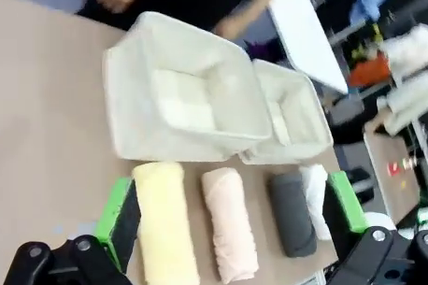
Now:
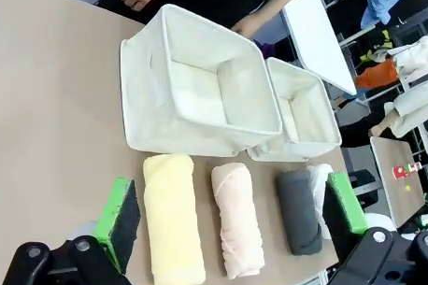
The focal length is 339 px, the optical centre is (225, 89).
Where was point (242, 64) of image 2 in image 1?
[228, 68]
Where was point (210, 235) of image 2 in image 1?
[203, 240]
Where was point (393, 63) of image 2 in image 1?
[385, 58]
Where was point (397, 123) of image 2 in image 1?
[390, 120]
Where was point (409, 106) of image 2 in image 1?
[402, 101]
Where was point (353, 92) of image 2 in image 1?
[345, 90]
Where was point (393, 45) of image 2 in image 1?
[384, 39]
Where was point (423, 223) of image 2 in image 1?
[420, 220]
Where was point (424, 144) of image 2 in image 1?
[419, 140]
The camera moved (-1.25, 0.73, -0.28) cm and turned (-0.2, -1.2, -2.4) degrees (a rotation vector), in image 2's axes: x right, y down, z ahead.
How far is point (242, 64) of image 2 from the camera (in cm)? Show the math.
Match in image 1: (228, 68)
Lens distortion: small
Without the rotation = (228, 68) rotated by (0.2, 1.2, 2.4) degrees = (236, 67)
Parallax in x = 236 - 242 = -6 px, too small to triangulate
Depth ≈ 75.7 cm
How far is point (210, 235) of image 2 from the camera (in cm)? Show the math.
Match in image 1: (203, 240)
Lens distortion: too large to triangulate
Depth ≈ 58.3 cm
